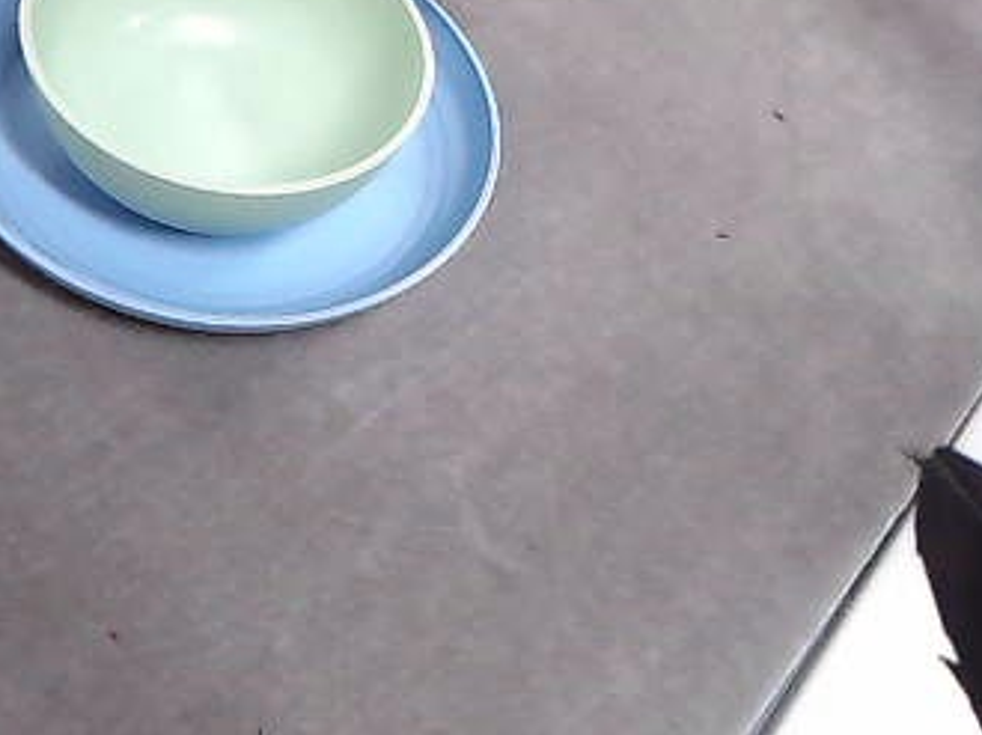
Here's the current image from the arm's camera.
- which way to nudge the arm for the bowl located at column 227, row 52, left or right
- left
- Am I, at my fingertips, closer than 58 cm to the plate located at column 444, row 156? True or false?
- true
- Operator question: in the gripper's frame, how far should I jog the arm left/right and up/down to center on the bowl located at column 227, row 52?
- 7.6 cm to the left, 6.6 cm down
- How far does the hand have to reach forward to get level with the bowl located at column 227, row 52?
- 39.1 cm
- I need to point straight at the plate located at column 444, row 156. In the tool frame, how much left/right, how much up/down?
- 0.7 cm to the right, 9.9 cm down
